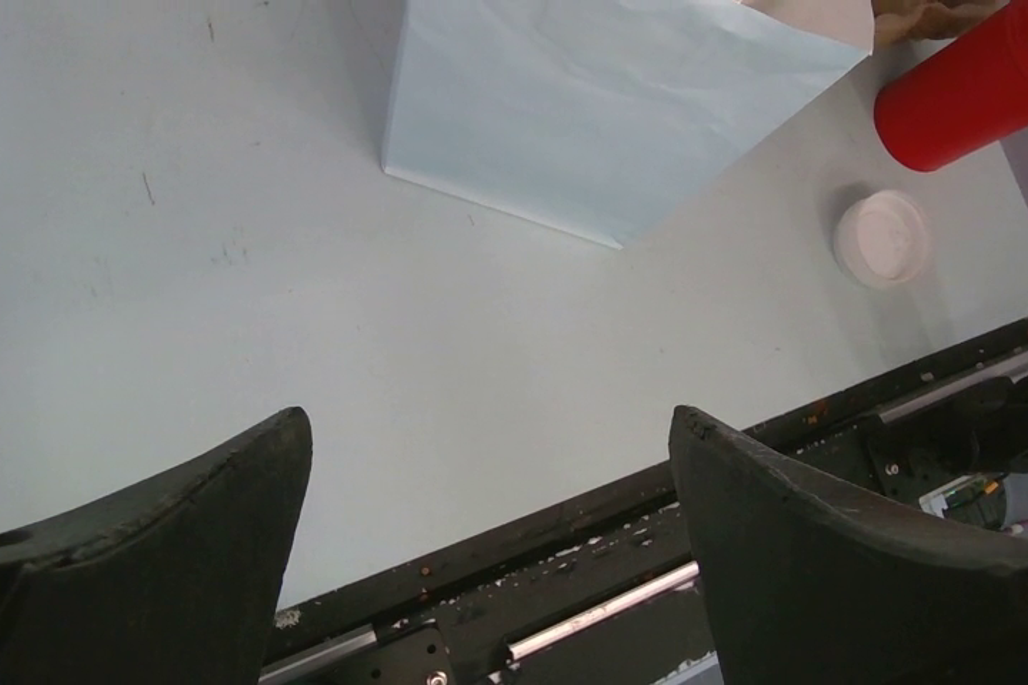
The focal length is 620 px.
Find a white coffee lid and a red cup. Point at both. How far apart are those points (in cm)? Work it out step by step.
White coffee lid: pixel (881, 241), depth ~ 58.2 cm
Red cup: pixel (990, 86), depth ~ 53.8 cm
Gap in the image plane ~ 14.8 cm
Depth gap = 58.2 - 53.8 = 4.4 cm
Total distance = sqrt(gap in the image plane**2 + depth gap**2) = sqrt(14.8**2 + 4.4**2) = 15.4 cm
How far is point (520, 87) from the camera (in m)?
0.35
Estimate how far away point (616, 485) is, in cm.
49.8
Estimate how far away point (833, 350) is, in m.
0.58
